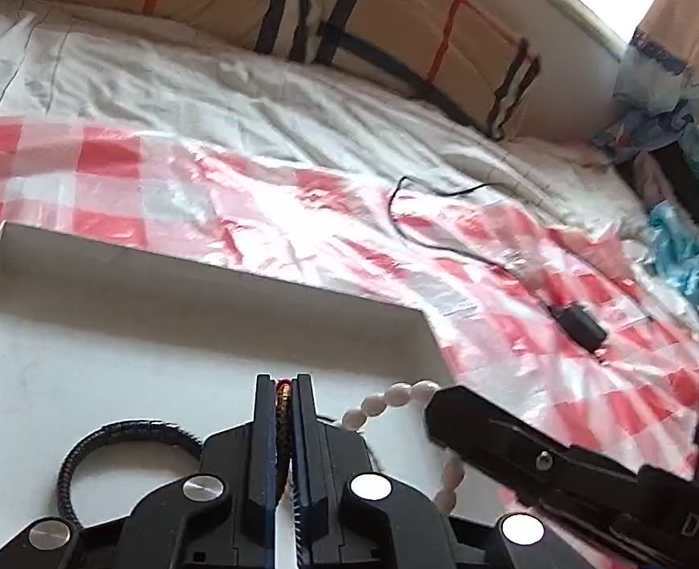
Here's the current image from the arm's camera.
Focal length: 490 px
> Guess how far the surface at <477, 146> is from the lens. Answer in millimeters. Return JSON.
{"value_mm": 871}
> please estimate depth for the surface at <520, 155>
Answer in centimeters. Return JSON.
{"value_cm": 107.6}
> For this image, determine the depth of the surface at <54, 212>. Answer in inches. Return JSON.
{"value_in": 12.1}
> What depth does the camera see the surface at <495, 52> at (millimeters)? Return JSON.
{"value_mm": 993}
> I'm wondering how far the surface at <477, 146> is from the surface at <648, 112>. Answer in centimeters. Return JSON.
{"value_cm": 83.7}
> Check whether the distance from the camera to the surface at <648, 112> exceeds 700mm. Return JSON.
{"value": true}
